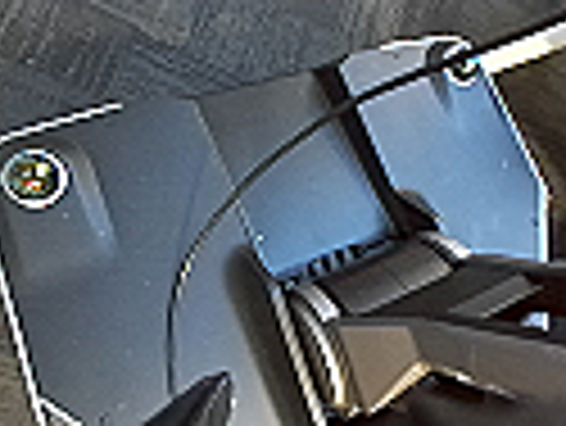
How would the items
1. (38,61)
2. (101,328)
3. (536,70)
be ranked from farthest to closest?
(536,70) > (38,61) > (101,328)

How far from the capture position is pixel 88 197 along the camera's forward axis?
1.266 feet

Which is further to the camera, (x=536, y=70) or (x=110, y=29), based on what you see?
(x=536, y=70)

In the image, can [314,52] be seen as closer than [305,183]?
No

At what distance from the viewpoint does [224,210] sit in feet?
1.339

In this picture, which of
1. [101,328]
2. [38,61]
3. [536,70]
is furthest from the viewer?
[536,70]

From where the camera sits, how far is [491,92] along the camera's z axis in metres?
0.543

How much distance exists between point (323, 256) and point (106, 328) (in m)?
0.231

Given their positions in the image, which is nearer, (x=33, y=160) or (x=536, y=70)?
(x=33, y=160)

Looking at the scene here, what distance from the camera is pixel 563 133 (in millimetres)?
1061

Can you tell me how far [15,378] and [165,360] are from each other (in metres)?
0.365

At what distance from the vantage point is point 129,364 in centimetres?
36.2

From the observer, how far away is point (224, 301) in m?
0.391

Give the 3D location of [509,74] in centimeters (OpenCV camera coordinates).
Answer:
(56.3, -34.3, 101.8)

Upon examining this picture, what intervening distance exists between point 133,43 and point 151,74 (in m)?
0.060

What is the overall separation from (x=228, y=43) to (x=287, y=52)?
114mm

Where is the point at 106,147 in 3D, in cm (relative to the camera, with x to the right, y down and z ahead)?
(-17.5, -6.5, 40.3)

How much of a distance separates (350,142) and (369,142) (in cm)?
2.3

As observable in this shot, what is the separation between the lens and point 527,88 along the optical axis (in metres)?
1.034

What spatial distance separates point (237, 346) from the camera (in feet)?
1.252

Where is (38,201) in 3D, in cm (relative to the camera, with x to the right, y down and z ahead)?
(-22.6, -1.0, 37.2)

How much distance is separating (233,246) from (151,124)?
0.504ft

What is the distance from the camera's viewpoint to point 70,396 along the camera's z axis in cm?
34.5
